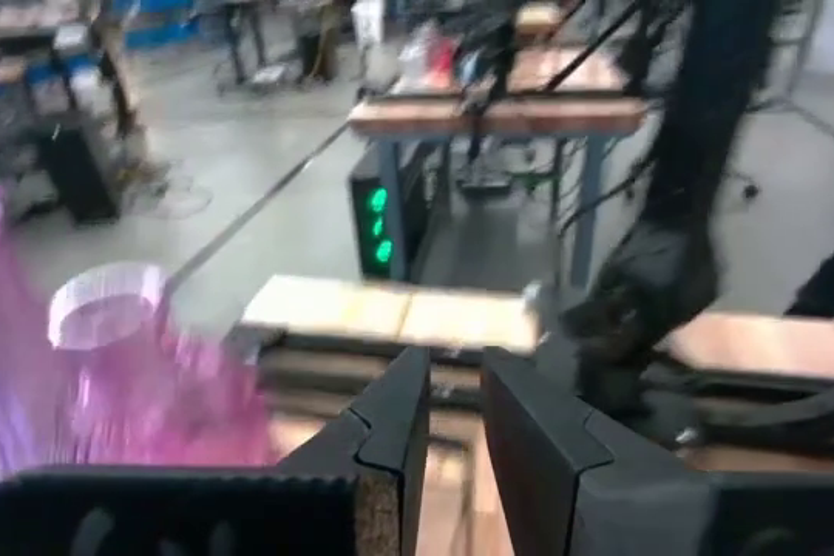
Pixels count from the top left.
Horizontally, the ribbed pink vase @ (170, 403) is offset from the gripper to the left.
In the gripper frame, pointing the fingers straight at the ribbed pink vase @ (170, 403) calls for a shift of 7.8 centimeters left and 2.3 centimeters down.
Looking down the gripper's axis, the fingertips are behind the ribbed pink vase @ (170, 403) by 2.1 centimeters.
